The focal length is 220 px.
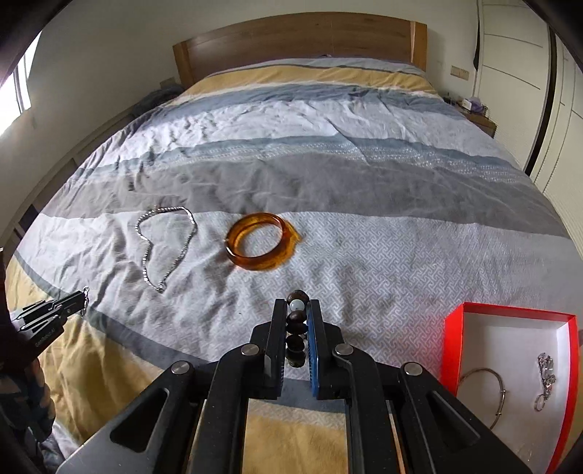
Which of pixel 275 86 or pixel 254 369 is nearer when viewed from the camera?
pixel 254 369

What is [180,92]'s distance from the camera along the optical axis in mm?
1307

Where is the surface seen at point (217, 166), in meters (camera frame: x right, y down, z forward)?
(-0.145, -0.151, 0.375)

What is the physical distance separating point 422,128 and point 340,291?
524mm

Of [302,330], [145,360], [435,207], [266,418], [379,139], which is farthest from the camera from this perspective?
[379,139]

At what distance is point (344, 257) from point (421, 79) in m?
1.28

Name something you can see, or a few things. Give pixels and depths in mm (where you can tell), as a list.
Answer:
- red box (510, 368)
- thin silver bangle (484, 386)
- silver chain necklace (165, 242)
- amber bangle (261, 246)
- wooden headboard (299, 40)
- striped bedspread (364, 182): 295 mm

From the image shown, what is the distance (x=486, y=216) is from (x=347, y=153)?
0.25 m

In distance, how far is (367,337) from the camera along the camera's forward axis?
169 millimetres

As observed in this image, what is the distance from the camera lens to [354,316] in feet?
0.60

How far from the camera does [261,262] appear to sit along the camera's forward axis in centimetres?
22.8

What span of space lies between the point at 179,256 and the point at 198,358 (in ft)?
0.42

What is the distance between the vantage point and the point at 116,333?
0.591ft

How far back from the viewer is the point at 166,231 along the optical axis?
27.2 centimetres

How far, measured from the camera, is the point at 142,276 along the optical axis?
9.02 inches

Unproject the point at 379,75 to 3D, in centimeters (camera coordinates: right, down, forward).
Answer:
(43.8, -91.3, 86.8)

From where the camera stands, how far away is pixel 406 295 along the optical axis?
187mm

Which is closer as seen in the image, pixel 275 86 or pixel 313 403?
pixel 313 403
